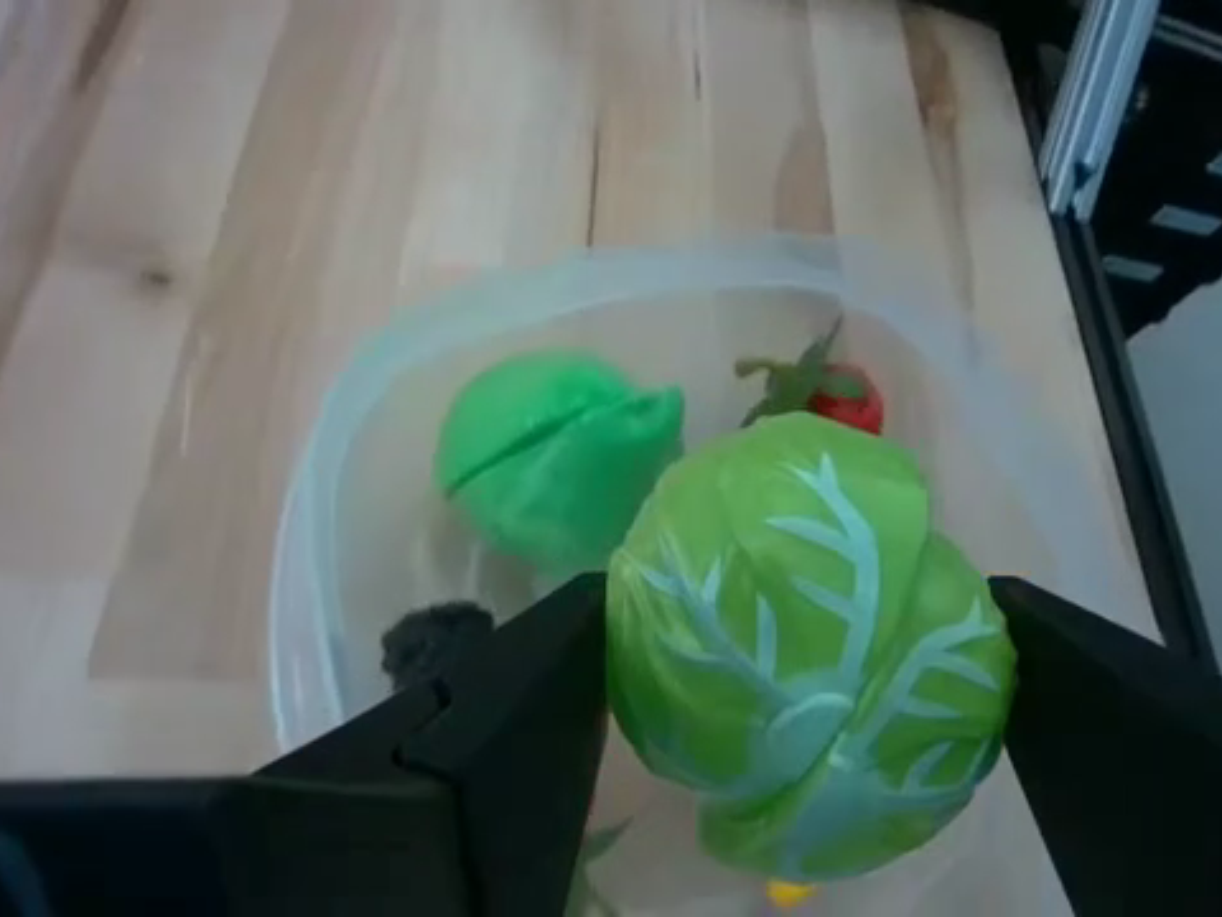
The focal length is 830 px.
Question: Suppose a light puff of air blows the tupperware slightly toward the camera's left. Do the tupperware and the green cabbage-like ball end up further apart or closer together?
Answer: further apart

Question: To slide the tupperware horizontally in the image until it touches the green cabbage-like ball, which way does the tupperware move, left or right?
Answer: right

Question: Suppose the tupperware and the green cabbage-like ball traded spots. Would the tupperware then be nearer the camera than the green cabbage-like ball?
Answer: yes

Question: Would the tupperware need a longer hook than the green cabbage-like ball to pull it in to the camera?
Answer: yes

